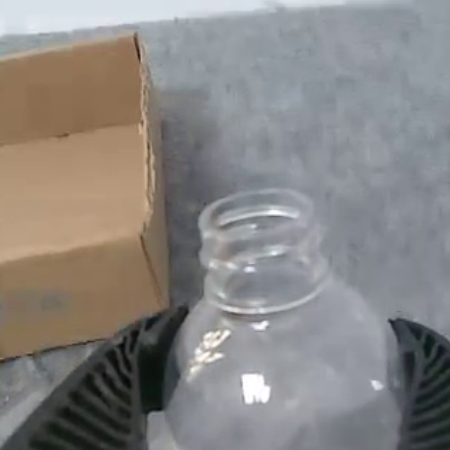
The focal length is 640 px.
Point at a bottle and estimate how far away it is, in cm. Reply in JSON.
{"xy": [284, 410], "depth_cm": 11.0}
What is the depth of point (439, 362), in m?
0.108
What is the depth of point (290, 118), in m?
0.354
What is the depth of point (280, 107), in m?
0.364
